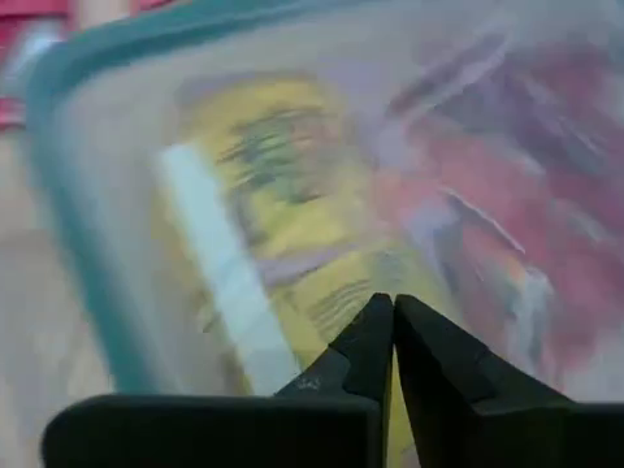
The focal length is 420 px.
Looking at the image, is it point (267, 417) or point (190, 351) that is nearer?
point (267, 417)

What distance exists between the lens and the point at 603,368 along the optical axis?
197 mm

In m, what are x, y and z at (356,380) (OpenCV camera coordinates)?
(0.007, 0.022, 0.062)

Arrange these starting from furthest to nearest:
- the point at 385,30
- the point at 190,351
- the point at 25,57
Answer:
1. the point at 385,30
2. the point at 25,57
3. the point at 190,351

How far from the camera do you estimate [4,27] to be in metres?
0.209

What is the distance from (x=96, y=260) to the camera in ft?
0.605

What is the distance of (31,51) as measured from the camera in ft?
0.679

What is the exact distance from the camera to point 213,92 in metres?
0.225

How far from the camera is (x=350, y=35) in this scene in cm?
24.5

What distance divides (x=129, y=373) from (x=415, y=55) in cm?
22.6

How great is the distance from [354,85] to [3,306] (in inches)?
7.68

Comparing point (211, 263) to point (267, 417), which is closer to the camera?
point (267, 417)

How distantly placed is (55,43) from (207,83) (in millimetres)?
71

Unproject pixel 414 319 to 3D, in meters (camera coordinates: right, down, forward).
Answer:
(0.020, 0.017, 0.082)

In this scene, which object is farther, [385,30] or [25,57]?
[385,30]

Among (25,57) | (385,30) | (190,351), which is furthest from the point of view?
(385,30)

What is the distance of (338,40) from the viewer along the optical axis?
0.243m

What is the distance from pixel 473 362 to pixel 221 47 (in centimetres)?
21.8

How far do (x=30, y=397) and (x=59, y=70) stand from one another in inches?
5.74

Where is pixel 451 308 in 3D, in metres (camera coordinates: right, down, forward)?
(0.067, 0.036, 0.196)

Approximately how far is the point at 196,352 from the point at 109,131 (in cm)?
11.2

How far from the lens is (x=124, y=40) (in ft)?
0.714

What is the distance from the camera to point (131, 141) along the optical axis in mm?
206
